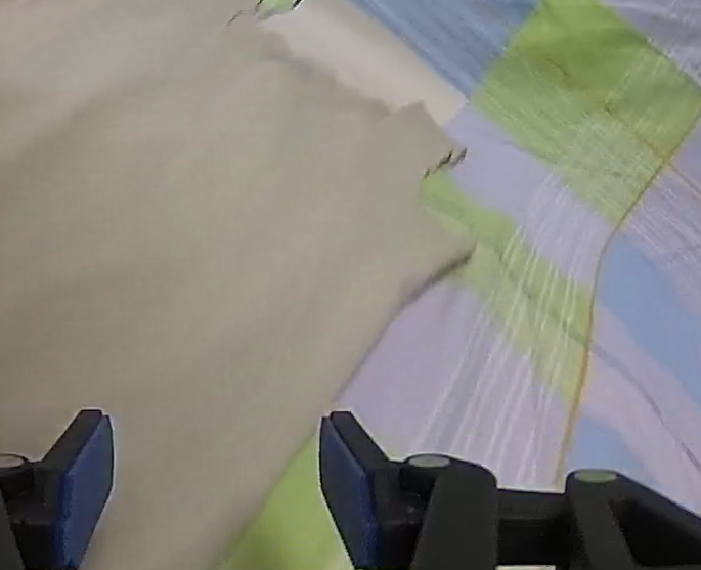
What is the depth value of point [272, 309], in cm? I'd estimate 29.8 centimeters.
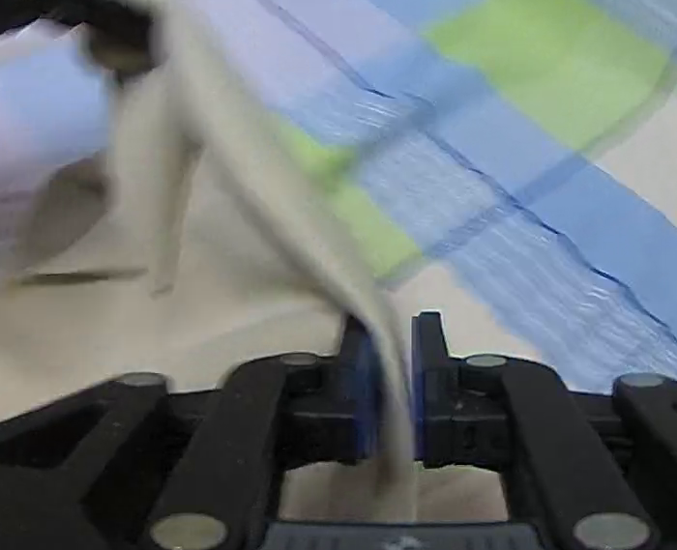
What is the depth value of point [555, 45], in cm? I'd estimate 53.0 centimeters.
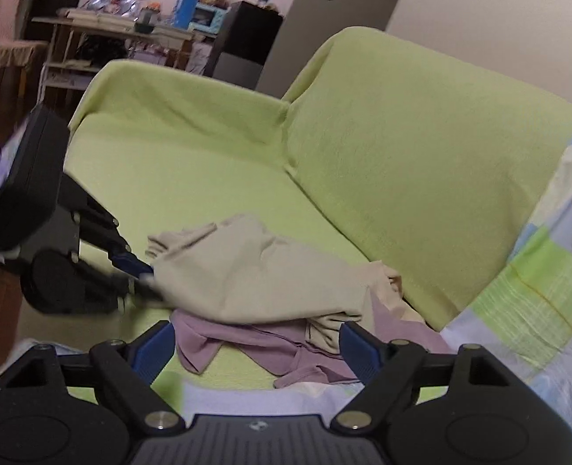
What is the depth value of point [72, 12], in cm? I'd estimate 146.9 centimeters.
